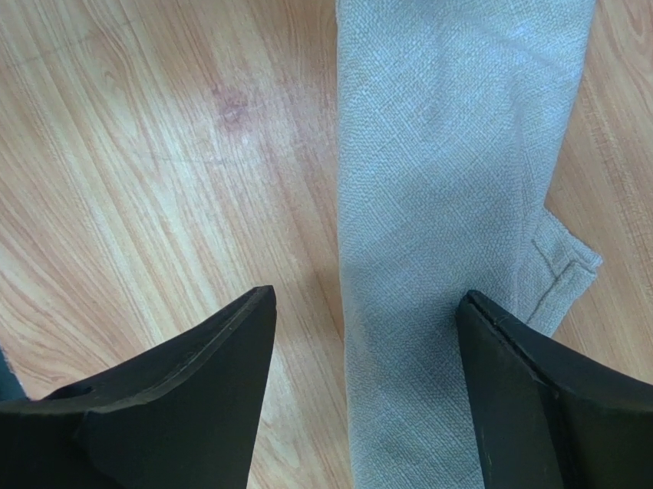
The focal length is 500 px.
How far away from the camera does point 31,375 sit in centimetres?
19.3

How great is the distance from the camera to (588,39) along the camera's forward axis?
0.529 feet

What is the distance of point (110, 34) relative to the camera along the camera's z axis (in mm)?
174

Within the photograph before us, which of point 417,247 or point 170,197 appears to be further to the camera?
point 170,197

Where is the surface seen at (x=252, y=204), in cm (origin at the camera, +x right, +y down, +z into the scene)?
(-2.6, -1.4, 17.8)

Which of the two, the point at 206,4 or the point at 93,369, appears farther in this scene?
the point at 93,369

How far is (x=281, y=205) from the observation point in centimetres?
17.7

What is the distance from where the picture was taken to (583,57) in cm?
14.8

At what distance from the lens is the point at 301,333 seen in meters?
0.18

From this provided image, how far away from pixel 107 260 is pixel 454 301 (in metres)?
0.12

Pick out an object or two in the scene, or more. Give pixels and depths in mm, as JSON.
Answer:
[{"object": "napkin", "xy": [436, 142], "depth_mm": 139}]

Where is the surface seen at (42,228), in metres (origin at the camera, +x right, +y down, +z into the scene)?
(-0.101, -0.006, 0.185)

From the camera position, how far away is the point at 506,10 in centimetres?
14.1

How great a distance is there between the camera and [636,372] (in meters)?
0.17

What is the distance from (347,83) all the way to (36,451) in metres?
0.12

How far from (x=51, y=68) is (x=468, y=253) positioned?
154mm

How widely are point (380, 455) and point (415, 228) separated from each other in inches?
2.86

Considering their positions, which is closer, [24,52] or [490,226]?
[490,226]
